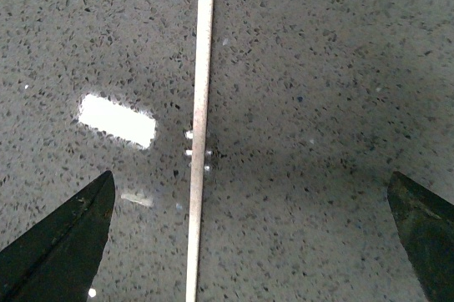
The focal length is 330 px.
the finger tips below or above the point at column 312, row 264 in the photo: above
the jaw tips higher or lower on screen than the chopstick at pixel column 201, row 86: lower
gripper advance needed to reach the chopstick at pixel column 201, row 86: 6.4 cm
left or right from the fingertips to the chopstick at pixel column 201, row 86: left
